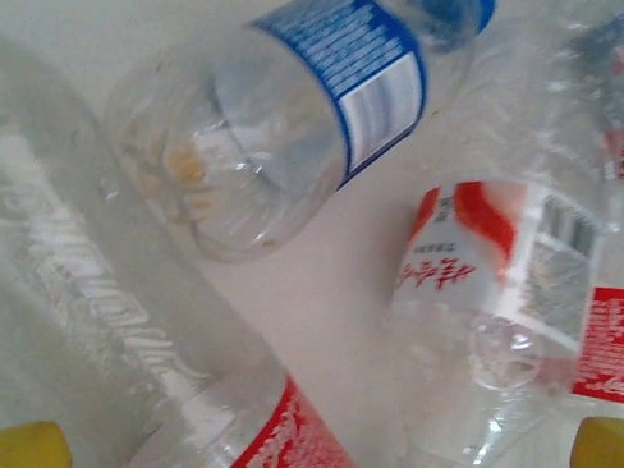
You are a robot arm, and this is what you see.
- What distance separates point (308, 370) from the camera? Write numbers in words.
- nineteen centimetres
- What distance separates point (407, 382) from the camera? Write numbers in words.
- seventeen centimetres
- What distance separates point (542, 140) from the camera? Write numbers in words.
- eighteen centimetres
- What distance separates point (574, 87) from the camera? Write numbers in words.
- nineteen centimetres
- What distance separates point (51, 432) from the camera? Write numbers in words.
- nine centimetres
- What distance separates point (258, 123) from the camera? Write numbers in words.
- thirteen centimetres
